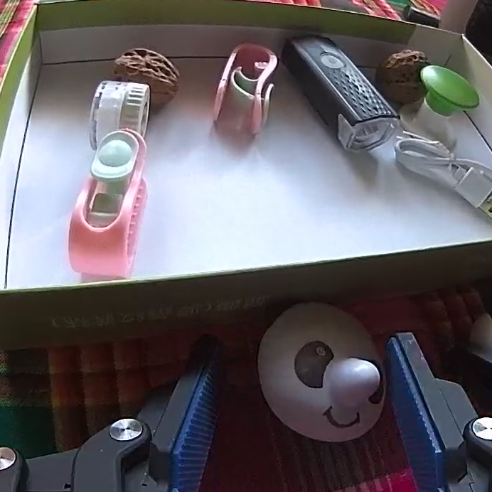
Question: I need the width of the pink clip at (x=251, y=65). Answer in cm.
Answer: 2.3 centimeters

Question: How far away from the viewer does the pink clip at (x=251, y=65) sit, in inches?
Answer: 7.5 inches

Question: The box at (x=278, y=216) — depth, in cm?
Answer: 16.3 centimeters

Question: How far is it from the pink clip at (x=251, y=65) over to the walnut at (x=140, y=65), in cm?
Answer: 5.4 centimeters

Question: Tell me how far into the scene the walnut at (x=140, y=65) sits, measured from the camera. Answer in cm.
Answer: 15.6 centimeters

